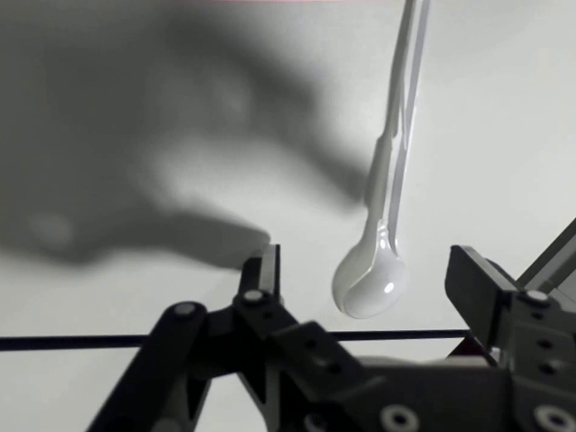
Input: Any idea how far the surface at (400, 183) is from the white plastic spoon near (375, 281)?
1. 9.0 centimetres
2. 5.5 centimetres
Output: 2
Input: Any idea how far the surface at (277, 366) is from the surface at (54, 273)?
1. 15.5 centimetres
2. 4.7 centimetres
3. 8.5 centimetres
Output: 3
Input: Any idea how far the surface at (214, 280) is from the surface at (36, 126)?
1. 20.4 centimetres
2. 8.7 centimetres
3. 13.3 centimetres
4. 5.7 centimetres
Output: 2
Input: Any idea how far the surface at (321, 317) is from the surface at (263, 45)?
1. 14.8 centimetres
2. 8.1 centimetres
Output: 1
